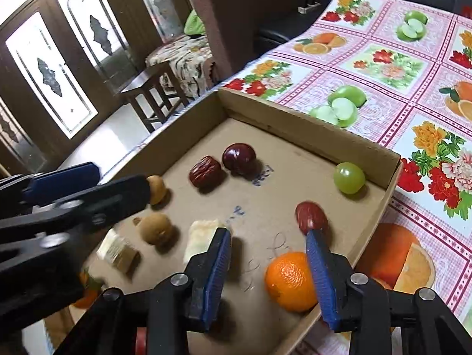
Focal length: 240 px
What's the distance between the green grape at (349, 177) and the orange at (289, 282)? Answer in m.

roughly 0.09 m

